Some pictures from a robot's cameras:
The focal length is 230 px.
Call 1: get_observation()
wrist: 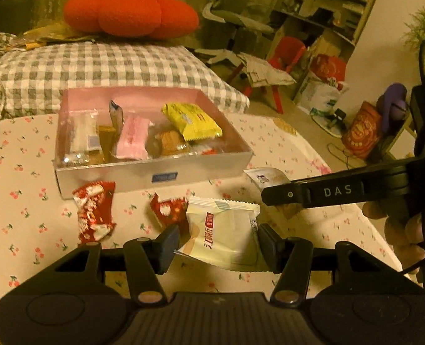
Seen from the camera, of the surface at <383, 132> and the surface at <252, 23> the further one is the surface at <252, 23>.
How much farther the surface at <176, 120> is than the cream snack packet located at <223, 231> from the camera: 0.180 meters.
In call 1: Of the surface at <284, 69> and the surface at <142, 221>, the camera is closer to the surface at <142, 221>.
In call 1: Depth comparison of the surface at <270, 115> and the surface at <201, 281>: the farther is the surface at <270, 115>.
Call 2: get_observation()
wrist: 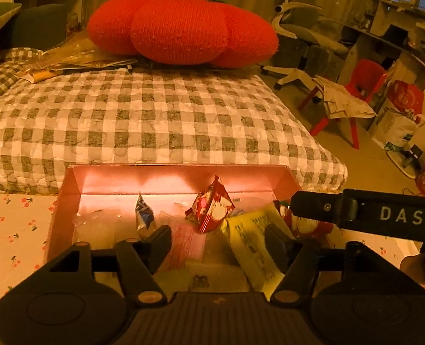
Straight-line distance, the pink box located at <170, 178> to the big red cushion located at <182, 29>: 0.204 meters.
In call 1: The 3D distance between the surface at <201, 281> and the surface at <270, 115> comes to 1.332 meters.
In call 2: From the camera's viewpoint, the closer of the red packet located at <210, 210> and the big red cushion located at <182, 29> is the red packet.
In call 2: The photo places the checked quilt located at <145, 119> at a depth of 0.257 meters.
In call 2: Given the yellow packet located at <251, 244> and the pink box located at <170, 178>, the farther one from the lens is the pink box.
